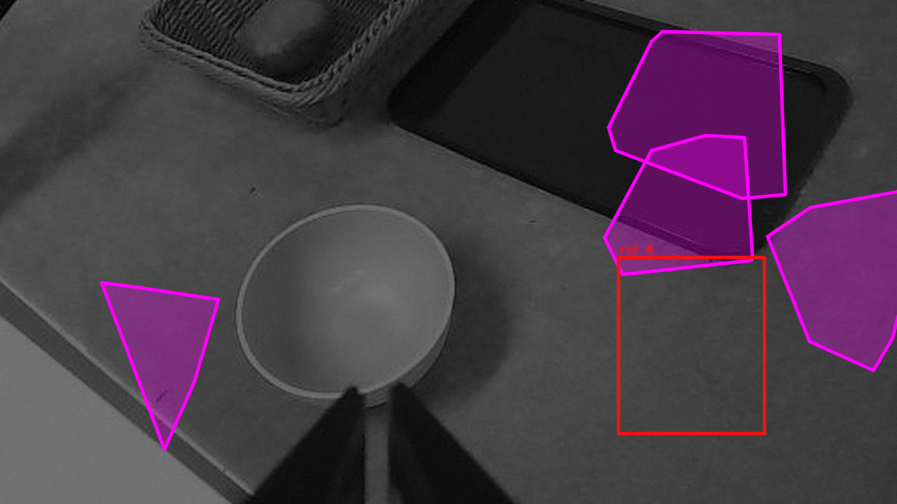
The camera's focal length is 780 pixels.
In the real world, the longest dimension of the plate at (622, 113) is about 0.270 metres.
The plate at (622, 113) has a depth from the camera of 0.518 metres.
